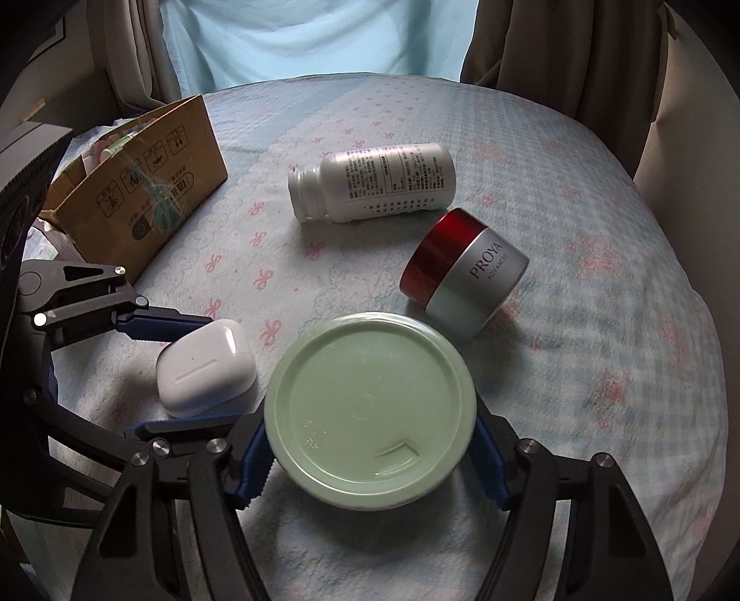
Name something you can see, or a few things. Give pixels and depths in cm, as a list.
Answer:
- green tin (370,409): 8.5 cm

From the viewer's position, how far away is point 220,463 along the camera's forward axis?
0.066 meters

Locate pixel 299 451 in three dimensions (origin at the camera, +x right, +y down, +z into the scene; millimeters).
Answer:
(-22, 42, 79)

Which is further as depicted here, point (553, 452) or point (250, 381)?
point (250, 381)

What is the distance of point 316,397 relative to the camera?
0.089 meters

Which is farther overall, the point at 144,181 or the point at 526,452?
the point at 144,181

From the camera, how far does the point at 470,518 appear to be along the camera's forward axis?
8.7cm

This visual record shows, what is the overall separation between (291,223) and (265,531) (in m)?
0.189

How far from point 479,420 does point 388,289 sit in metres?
0.091

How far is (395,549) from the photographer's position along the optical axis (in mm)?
82

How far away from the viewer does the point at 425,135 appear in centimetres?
26.2

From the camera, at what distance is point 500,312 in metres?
0.142

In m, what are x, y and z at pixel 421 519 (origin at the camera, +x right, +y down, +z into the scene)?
(0.020, 0.079, 0.089)

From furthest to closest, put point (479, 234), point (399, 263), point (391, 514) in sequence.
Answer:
point (399, 263)
point (479, 234)
point (391, 514)

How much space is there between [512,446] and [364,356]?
2.25 inches

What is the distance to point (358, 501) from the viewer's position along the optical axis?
0.068 m

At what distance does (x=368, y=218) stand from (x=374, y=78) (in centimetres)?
49.6

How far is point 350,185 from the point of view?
15.7 centimetres
